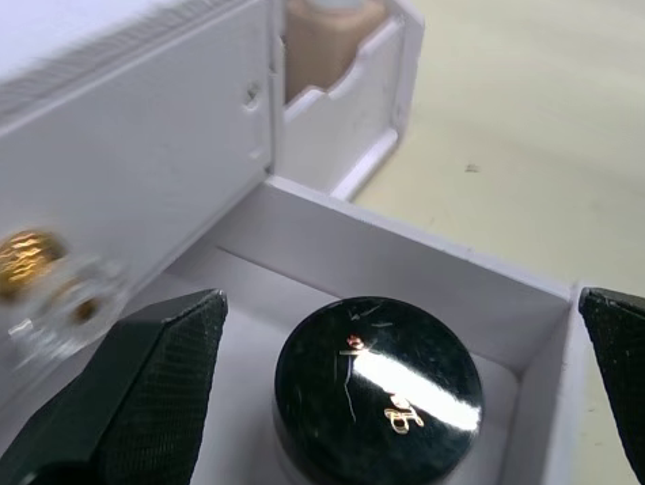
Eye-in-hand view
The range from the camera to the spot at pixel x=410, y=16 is 219 mm.
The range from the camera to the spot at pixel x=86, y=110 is 88 mm.
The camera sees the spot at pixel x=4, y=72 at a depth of 76 mm.
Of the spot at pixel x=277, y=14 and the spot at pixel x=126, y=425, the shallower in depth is the spot at pixel x=126, y=425.
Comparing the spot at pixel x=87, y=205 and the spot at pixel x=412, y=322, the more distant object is the spot at pixel x=412, y=322.
